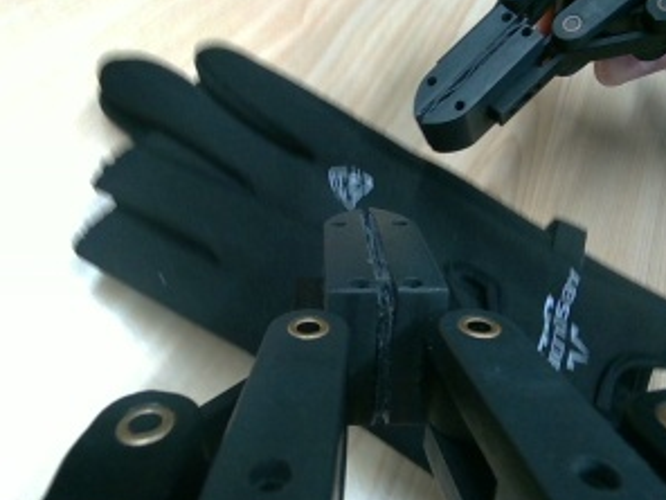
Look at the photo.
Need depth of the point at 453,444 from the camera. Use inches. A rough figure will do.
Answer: approximately 3 inches
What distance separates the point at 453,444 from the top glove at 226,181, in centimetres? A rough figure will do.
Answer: approximately 12 centimetres
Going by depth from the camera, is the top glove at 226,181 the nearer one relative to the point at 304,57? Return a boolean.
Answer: true
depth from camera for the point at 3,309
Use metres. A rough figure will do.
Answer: approximately 0.14 metres
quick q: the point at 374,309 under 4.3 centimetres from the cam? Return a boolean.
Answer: false
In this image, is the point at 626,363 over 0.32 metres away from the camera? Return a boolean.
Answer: false
